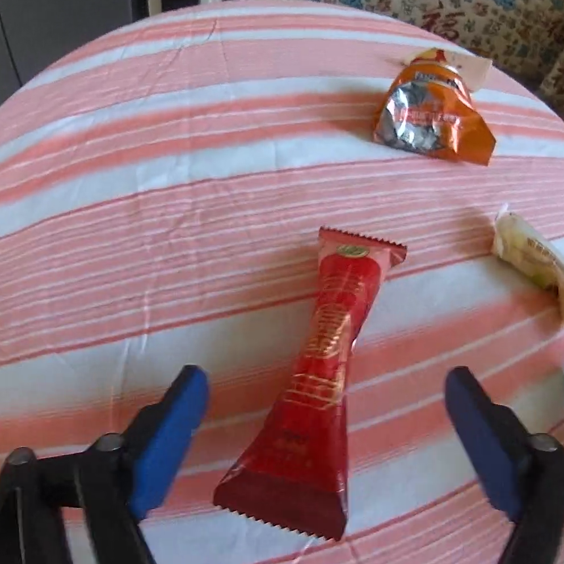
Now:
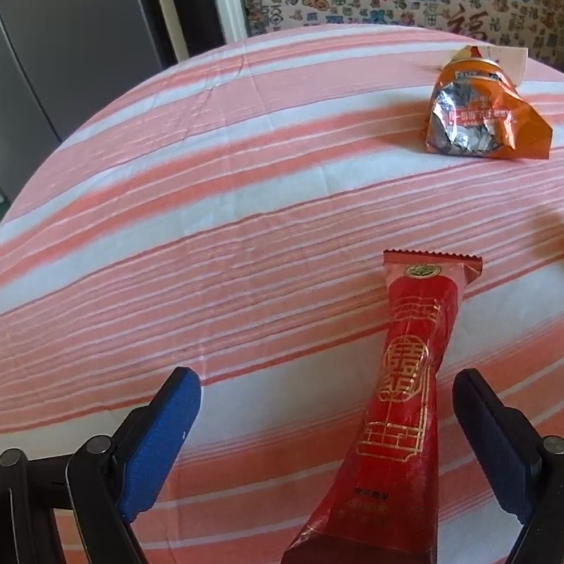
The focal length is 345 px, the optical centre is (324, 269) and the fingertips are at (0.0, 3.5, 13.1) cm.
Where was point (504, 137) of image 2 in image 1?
[448, 140]
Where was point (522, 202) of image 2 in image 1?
[454, 202]
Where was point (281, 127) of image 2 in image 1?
[241, 98]
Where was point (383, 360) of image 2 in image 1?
[311, 323]
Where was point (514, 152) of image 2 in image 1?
[456, 155]
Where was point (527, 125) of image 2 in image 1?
[472, 133]
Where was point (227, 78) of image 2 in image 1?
[197, 39]
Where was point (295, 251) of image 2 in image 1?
[240, 218]
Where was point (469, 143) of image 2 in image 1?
[414, 140]
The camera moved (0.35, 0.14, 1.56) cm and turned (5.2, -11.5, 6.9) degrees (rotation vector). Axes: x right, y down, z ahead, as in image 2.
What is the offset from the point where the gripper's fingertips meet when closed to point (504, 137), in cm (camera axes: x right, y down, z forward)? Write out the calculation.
Match in image 1: (448, 140)
Lens distortion: too large to triangulate
Depth by eye: about 17.0 cm
Right of the camera: about 10.4 cm
Down from the camera: about -7.6 cm
Offset = (right, down, depth) - fingertips = (10.4, -7.6, 17.0) - (0.0, 3.5, 13.1) = (10.4, -11.1, 3.9) cm
Would closing now pinch that exact spot? no
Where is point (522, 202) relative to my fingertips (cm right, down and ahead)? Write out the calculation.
Match in image 1: (454, 202)
Lens distortion: too large to triangulate
Depth by eye: about 16.1 cm
Right of the camera: about 10.6 cm
Down from the camera: about -3.6 cm
Offset = (right, down, depth) - fingertips = (10.6, -3.6, 16.1) - (0.0, 3.5, 13.1) = (10.6, -7.1, 3.0) cm
Would closing now pinch that exact spot? no
